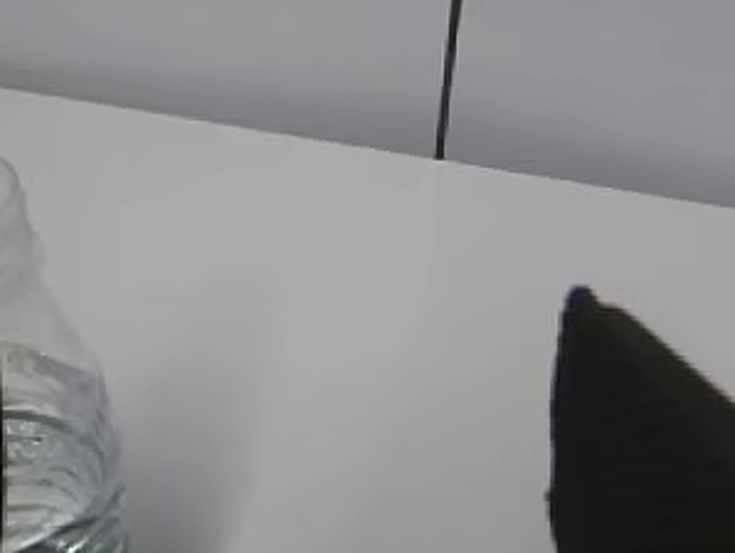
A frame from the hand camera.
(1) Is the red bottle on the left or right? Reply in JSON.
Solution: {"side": "left", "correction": "The bottle is clear, not red."}
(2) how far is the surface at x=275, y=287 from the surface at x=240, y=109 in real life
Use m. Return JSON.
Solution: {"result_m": 0.126}
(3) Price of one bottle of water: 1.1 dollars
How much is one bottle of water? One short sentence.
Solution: One bottle of water costs 1.1 dollars.
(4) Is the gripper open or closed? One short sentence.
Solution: I can't tell, because at most one side of the gripper is in view.
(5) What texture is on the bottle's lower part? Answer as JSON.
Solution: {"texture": "ridged"}
